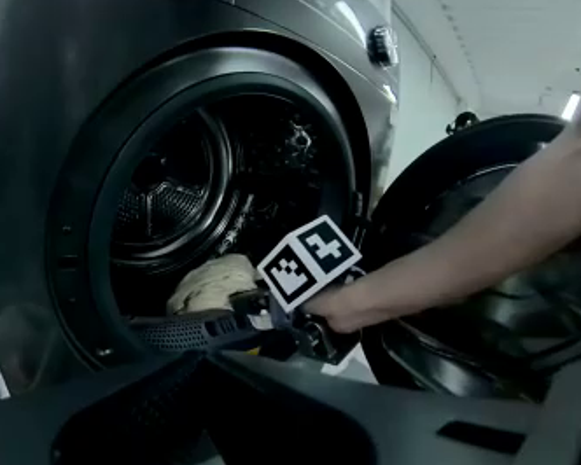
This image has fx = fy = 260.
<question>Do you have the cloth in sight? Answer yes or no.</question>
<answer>Yes</answer>
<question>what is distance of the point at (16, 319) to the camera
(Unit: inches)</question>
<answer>About 5.5 inches.</answer>
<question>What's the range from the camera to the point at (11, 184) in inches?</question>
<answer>4.4 inches, roughly.</answer>
